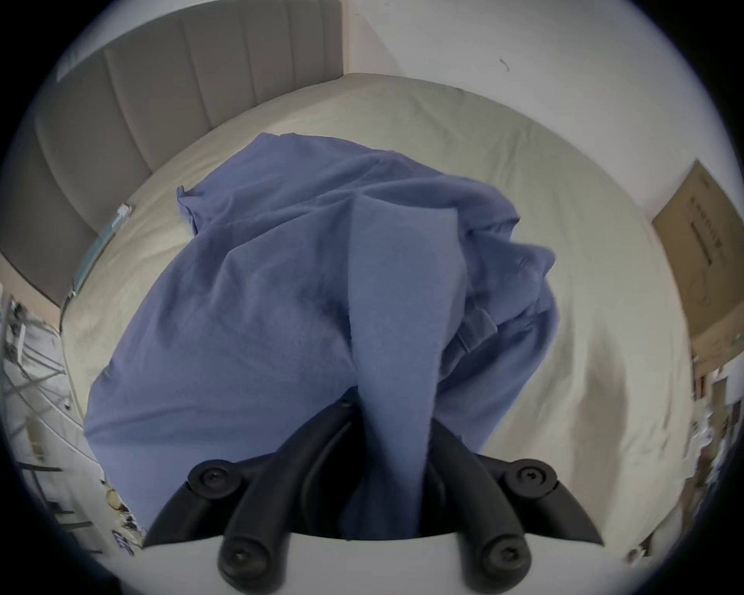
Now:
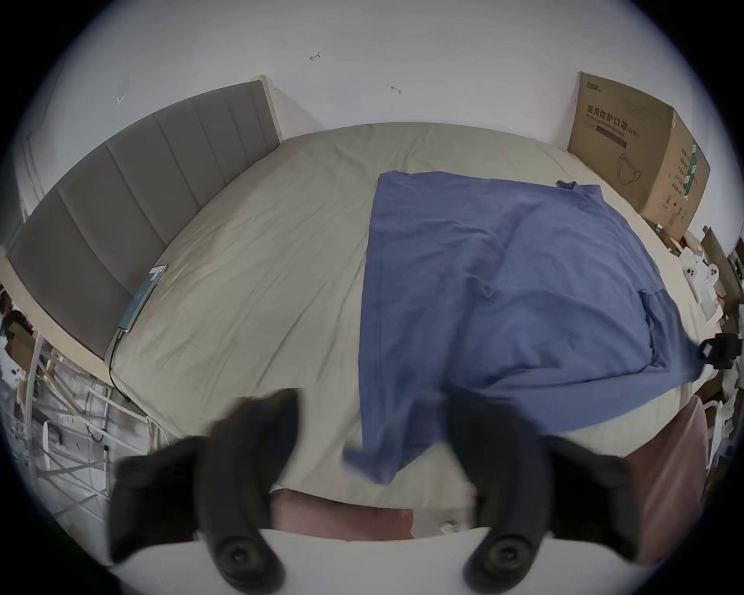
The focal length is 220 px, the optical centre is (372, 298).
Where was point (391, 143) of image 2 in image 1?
[489, 122]
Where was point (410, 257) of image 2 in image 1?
[497, 400]
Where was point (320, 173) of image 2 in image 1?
[381, 123]
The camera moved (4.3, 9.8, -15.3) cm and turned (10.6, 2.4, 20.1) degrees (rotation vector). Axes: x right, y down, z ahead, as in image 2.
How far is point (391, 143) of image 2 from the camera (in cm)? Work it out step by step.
In image 1: (489, 122)
Lens distortion: too large to triangulate
Estimated depth ≈ 54.7 cm
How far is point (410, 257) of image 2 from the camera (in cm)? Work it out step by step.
In image 1: (497, 400)
Lens distortion: too large to triangulate
Estimated depth ≈ 25.2 cm
